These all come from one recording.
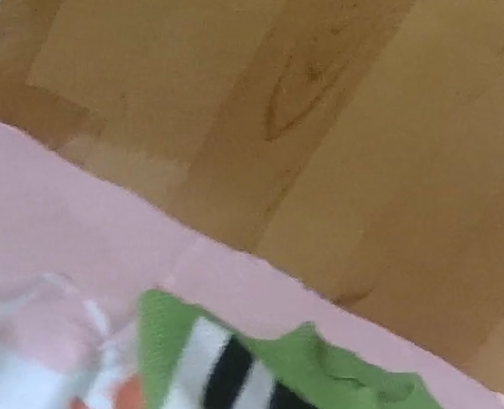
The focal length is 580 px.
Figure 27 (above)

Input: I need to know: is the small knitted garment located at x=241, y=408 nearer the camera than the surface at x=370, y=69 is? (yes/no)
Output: yes
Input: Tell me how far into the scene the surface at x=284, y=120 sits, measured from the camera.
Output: roughly 506 mm
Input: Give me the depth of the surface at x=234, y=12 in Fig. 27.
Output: roughly 472 mm
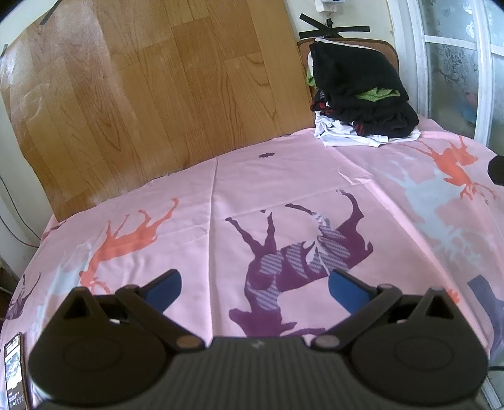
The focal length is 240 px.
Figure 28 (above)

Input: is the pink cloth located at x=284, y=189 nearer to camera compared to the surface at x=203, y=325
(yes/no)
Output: no
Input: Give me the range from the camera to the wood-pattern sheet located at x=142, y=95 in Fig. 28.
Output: roughly 428 mm
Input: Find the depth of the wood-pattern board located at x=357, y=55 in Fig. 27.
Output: roughly 482 mm
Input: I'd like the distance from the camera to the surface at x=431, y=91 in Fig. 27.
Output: roughly 489 mm
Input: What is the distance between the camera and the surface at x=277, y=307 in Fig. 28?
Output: roughly 202 mm
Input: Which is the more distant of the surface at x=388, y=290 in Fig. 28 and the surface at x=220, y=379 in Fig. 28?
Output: the surface at x=388, y=290 in Fig. 28
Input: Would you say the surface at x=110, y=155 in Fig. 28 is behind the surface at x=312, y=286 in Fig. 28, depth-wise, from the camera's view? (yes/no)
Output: yes
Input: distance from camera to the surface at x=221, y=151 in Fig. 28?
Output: roughly 553 mm
